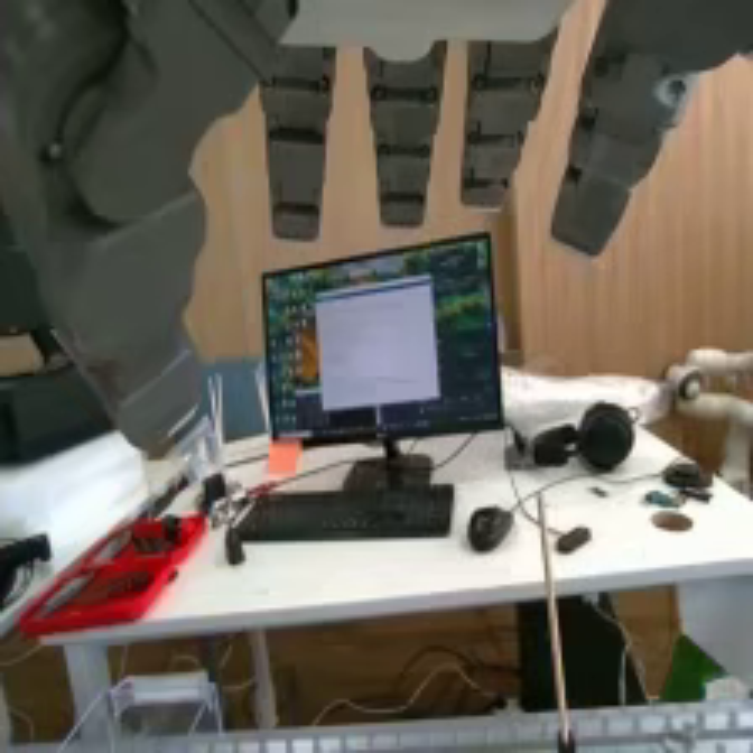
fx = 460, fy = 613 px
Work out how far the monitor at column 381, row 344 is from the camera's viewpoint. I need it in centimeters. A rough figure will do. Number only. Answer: 105
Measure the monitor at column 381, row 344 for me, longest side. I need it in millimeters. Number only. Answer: 534
